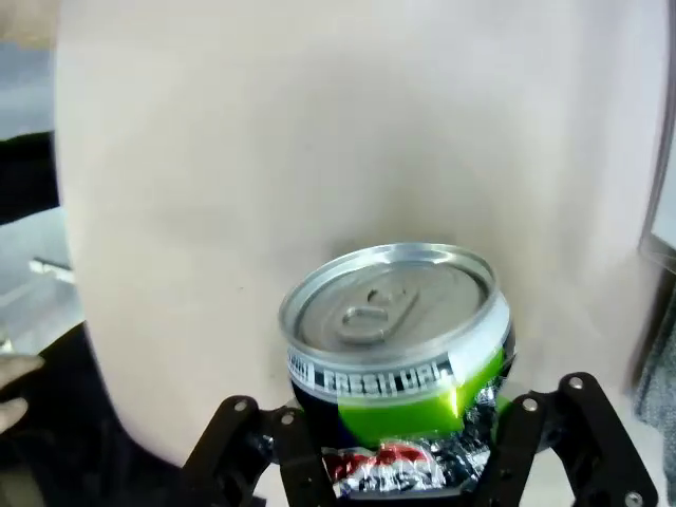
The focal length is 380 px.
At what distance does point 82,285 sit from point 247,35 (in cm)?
18.4

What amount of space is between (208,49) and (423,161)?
9.9cm

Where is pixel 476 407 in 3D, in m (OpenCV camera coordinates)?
(0.040, 0.043, 0.101)

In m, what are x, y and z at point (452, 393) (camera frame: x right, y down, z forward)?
(0.031, 0.036, 0.096)

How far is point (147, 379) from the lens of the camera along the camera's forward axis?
0.737ft

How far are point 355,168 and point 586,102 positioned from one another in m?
0.093

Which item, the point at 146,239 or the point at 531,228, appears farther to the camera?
the point at 146,239

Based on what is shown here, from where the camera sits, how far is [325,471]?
0.084 metres

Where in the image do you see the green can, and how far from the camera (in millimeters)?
[395, 349], 98 millimeters

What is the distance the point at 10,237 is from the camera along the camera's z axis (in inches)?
60.50

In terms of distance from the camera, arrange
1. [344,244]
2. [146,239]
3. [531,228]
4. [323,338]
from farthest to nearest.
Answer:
[146,239] > [344,244] > [531,228] > [323,338]

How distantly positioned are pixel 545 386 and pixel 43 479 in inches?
13.78

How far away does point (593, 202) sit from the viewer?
12.4 centimetres

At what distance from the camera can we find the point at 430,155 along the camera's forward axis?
134mm

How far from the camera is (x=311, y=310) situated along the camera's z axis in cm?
12.4

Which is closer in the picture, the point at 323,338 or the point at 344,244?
the point at 323,338

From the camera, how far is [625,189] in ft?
0.389

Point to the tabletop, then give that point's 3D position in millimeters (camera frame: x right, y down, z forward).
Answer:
(316, 157), at (-9, -39, 145)

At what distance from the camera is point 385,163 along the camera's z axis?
0.139m
